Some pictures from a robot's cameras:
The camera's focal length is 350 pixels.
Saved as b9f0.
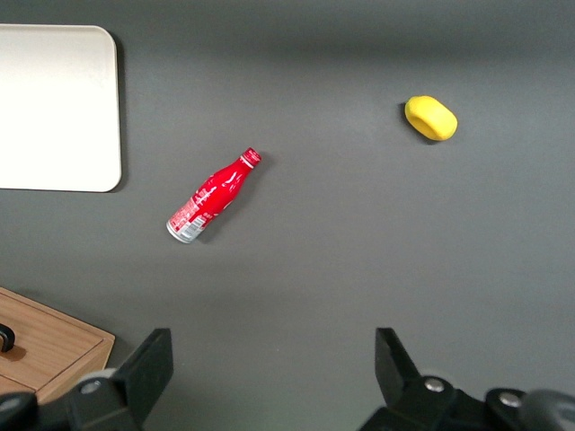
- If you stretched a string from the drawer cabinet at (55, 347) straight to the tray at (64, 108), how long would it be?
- 39.6 cm
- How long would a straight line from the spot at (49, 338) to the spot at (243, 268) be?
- 33.1 cm
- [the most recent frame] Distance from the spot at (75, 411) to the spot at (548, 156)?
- 67.8 cm
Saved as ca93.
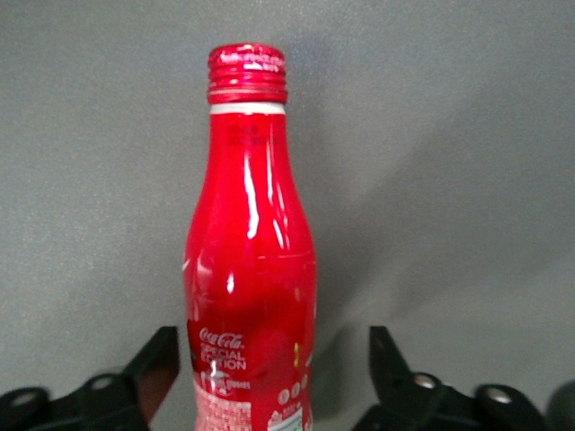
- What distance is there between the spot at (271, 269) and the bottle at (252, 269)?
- 0.6 cm
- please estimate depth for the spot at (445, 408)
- 8.9 cm
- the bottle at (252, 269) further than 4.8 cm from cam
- yes
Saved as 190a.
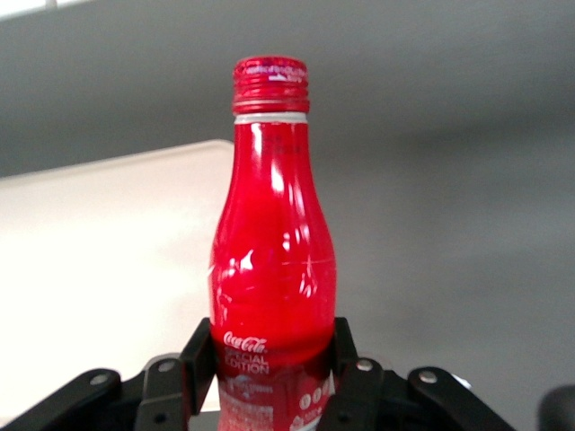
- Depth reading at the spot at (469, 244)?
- 31.7 cm
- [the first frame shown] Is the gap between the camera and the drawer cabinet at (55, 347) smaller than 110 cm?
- yes
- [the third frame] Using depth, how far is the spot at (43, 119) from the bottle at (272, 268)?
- 35.7 cm
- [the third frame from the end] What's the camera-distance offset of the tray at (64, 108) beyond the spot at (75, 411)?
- 50.1 cm
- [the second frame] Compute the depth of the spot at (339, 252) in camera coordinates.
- 15.9 cm
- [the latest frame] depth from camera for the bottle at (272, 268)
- 12.5 cm
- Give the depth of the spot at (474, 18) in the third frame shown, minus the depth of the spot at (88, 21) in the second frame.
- 15.9 cm
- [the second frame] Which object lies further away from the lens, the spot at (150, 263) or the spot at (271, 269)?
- the spot at (150, 263)
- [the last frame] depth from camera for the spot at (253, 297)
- 12.6 cm
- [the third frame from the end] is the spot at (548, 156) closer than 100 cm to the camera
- yes
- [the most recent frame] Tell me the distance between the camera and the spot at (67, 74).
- 34.5 cm
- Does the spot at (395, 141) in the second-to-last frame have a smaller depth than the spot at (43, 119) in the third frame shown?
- yes
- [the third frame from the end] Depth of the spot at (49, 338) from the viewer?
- 56.0 cm
